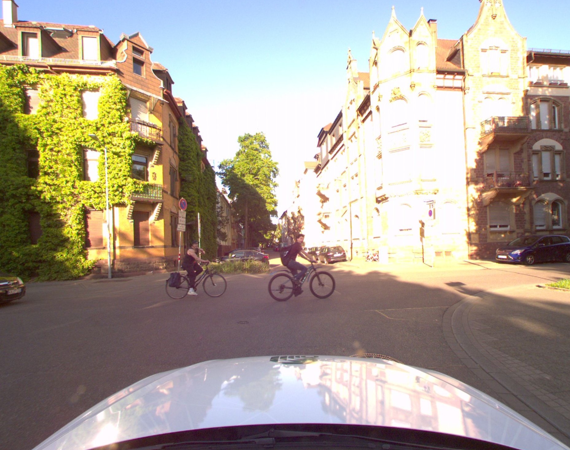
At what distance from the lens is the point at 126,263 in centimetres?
1678

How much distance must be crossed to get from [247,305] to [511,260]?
16021mm

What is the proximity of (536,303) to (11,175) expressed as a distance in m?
22.2

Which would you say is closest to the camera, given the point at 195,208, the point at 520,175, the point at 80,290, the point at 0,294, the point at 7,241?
the point at 0,294

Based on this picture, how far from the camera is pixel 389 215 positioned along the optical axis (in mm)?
20435

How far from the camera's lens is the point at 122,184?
16.7 m

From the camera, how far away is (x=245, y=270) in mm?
18319

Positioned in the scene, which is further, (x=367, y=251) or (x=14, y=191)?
(x=367, y=251)

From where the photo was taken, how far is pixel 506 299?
703 cm

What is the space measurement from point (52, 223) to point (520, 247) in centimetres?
2527

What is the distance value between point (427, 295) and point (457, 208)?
14.1m

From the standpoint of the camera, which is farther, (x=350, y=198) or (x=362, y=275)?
(x=350, y=198)

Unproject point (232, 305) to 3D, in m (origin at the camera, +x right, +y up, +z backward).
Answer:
(-1.31, -2.00, -7.41)

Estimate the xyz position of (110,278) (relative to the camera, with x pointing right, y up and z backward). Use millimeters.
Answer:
(-9413, -2880, -16167)

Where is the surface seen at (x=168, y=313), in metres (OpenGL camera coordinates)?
(-2.66, -2.03, -6.80)

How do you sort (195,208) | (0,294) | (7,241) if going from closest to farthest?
(0,294) → (7,241) → (195,208)

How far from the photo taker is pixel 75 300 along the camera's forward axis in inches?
372

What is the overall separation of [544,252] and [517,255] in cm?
151

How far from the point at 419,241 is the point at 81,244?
65.1ft

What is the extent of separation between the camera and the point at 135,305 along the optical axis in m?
7.98

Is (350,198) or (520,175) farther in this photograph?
(350,198)

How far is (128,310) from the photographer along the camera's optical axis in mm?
7387

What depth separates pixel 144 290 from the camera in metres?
11.2
